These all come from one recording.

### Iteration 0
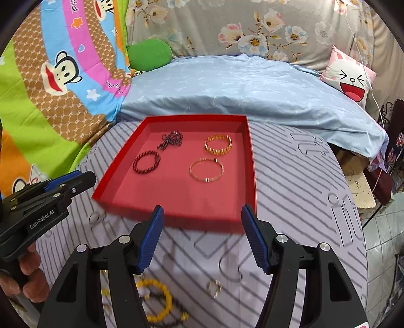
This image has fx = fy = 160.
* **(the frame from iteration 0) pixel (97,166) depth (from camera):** 32 cm.

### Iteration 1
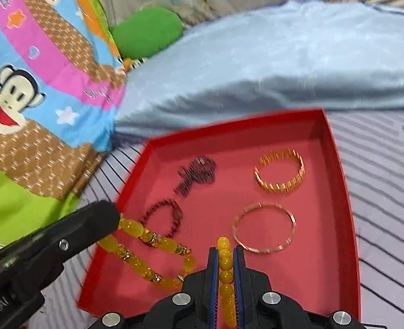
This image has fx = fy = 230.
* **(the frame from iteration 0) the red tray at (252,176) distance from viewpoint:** 21 cm.
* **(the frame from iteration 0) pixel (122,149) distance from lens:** 28 cm.
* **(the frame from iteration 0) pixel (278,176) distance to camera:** 26 cm.
